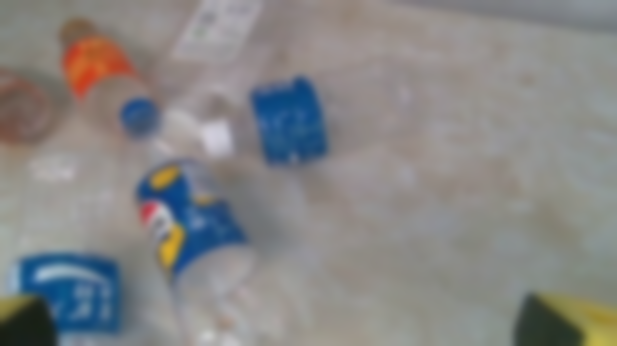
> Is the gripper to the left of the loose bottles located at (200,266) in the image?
No
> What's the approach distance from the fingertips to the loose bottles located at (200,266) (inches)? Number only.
5.6
